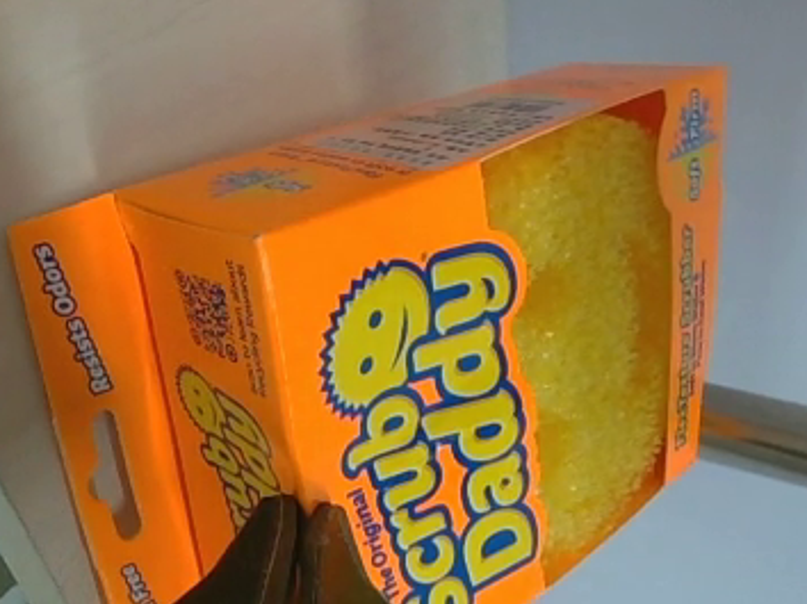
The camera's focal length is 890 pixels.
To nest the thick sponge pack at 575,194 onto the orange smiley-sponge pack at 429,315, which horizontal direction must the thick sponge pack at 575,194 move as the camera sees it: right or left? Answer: Left.
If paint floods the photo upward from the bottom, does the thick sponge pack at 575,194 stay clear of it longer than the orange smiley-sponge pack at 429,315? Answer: Yes.
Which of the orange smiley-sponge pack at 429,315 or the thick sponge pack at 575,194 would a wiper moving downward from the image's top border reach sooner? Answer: The thick sponge pack.
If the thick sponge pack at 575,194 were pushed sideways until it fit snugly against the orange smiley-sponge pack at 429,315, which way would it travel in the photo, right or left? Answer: Left.
